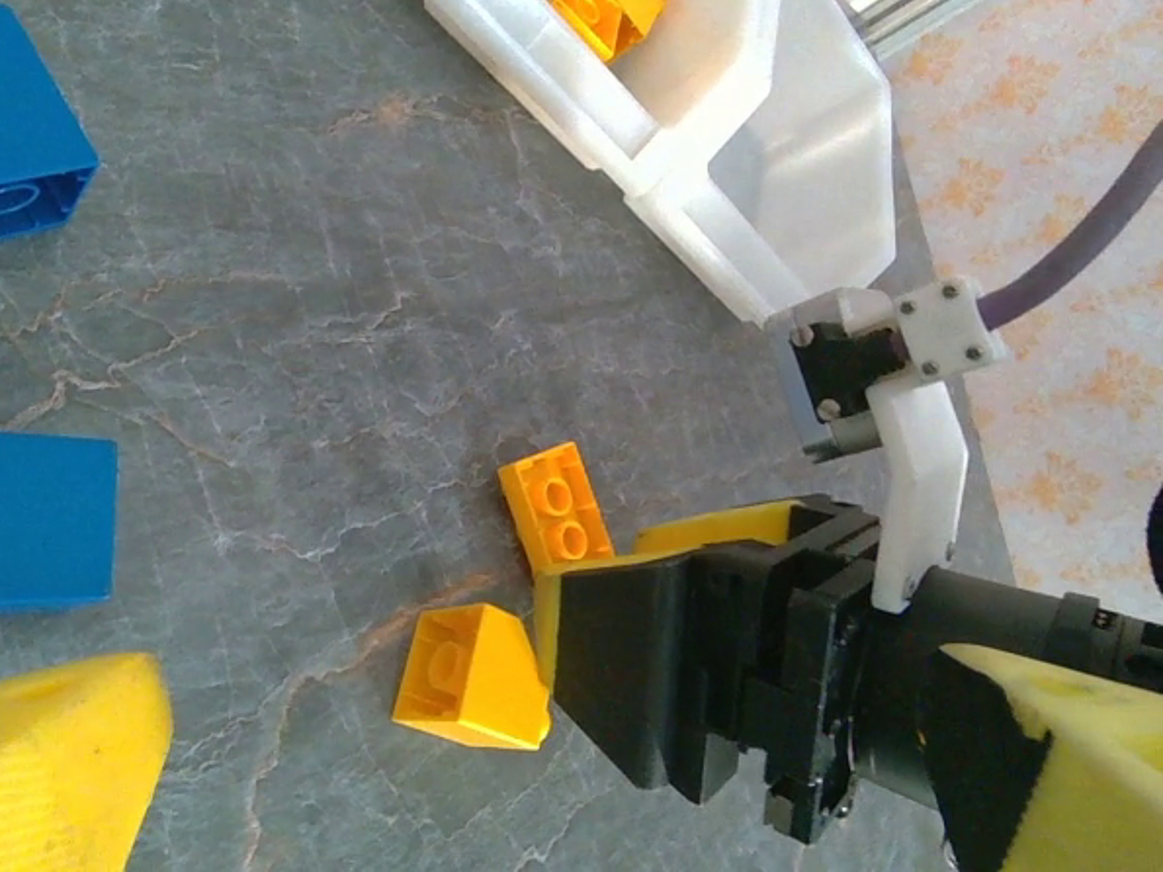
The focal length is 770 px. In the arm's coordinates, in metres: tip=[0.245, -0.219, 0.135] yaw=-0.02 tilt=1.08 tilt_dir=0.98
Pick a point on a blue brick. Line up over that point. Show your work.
Blue brick: pixel (4, 159)
Where the gripper would land: (166, 704)
Offset right in the image: about -0.061 m
Offset up in the image: about 0.103 m
Image right, in the arm's axes = (cos(yaw), sin(yaw)) = (cos(-0.02), sin(-0.02)) = (1.000, -0.020)
Image up, in the arm's axes = (-sin(yaw), cos(yaw)) = (0.020, 1.000)
Move = offset right * image right + offset up * image up = -0.061 * (1.000, -0.020) + 0.103 * (0.020, 1.000) = (-0.059, 0.104) m
Goal = tip + move = (0.245, -0.219) + (-0.059, 0.104) = (0.186, -0.115) m
Length of the move = sqrt((-0.059)^2 + 0.104^2) = 0.120 m
Lined up to begin with (within 0.02 m)? 0.120 >= 0.02, so no
